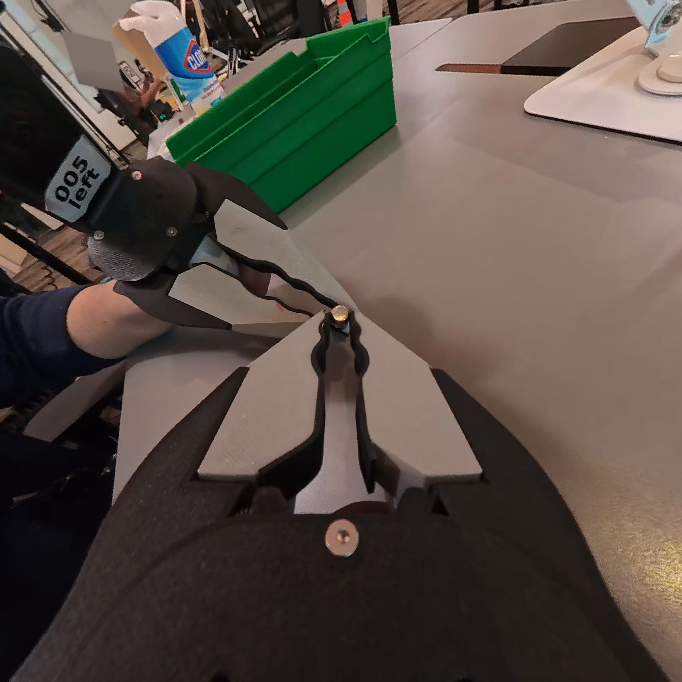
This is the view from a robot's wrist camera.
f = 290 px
From where the picture was taken, pixel 406,485 is about 6.7 centimeters away.
Pixel 95,168 lies at roughly 14.9 centimeters from the camera.
Along the camera's viewing axis, pixel 125,188 is 16.3 centimeters out.
The distance from the camera to pixel 669,136 comes out to 21.0 centimeters.
The distance from the camera to pixel 516,84 is 34.0 centimeters.
